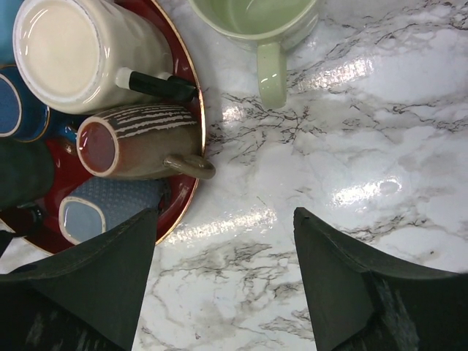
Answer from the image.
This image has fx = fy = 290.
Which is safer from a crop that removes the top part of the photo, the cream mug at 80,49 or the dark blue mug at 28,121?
The dark blue mug.
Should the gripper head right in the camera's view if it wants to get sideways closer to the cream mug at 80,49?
No.
